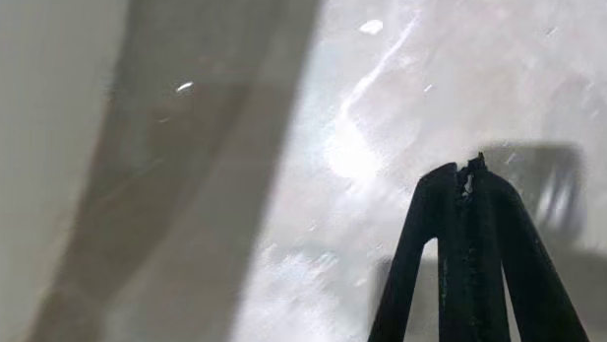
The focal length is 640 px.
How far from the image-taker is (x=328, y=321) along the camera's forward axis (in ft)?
0.932

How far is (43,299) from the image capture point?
30.3cm

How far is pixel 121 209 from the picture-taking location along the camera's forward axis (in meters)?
0.302

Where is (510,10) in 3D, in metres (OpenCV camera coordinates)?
(0.095, -0.074, 0.285)

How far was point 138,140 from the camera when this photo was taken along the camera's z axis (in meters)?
0.303

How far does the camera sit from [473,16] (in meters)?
0.286

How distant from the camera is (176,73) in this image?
0.303m

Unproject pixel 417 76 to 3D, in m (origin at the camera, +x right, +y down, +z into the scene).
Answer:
(0.052, -0.043, 0.286)

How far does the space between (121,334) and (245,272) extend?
0.208ft

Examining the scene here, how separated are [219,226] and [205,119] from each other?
0.159ft

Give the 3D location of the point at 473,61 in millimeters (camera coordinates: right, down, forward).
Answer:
(77, -50, 284)

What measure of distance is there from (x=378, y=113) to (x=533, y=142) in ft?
0.235

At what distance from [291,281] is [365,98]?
8.9 cm

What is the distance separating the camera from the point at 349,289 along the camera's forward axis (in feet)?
0.933

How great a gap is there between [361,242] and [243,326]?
6.5 centimetres

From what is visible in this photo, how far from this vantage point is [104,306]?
30.0 centimetres

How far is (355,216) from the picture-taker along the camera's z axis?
285 mm

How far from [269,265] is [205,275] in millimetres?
29
